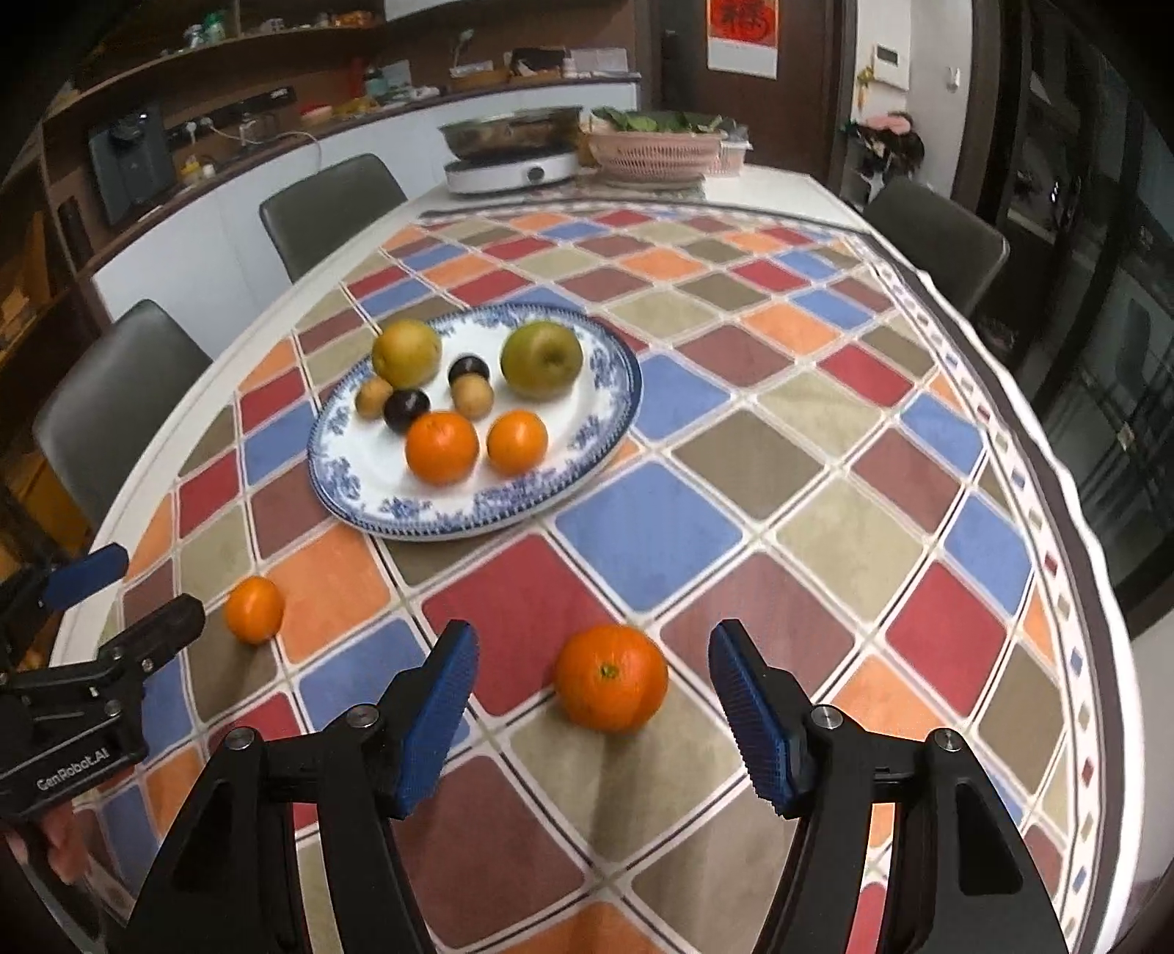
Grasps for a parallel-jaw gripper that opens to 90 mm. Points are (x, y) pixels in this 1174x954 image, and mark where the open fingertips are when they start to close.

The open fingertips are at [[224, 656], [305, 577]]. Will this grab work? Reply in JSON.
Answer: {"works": true}

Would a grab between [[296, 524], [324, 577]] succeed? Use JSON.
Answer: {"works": false, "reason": "misses"}

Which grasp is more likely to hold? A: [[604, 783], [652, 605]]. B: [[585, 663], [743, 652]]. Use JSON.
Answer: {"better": "A", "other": "finger_hits_object"}

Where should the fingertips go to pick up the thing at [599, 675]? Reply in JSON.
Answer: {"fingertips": [[528, 688], [692, 680]]}

